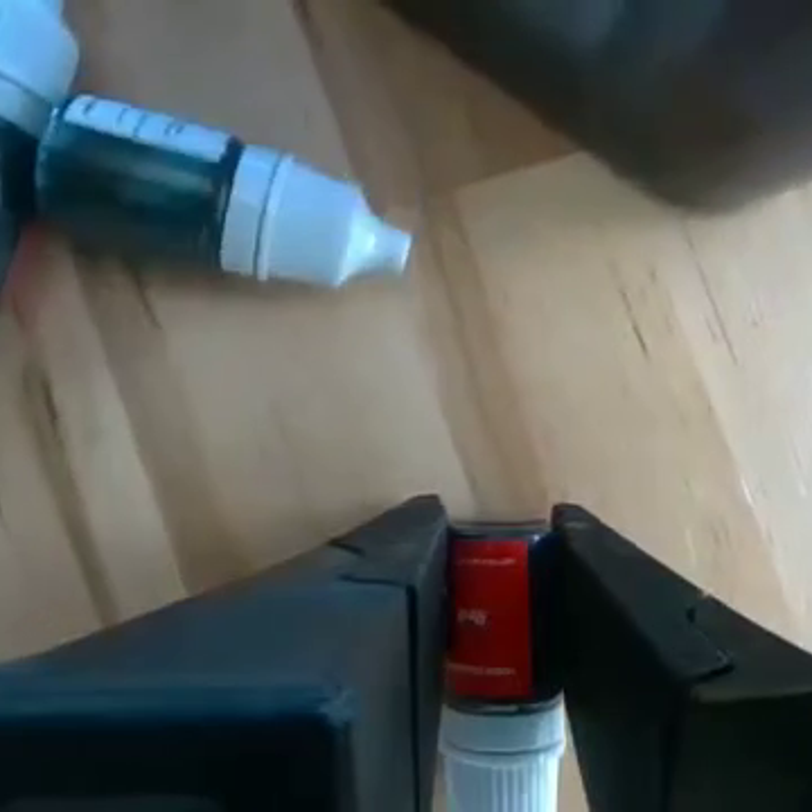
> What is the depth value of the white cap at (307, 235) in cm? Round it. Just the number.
10
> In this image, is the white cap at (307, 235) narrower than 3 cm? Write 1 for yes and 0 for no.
1
